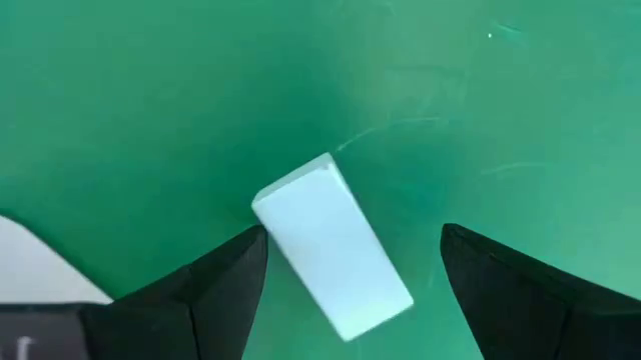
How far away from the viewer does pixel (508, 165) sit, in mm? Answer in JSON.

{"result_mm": 120}

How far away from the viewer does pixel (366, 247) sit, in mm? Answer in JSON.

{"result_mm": 108}

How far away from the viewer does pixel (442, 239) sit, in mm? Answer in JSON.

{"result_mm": 107}

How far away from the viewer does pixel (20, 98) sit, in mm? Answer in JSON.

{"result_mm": 104}

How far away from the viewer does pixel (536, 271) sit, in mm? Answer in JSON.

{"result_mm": 70}

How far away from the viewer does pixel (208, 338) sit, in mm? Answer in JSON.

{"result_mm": 65}

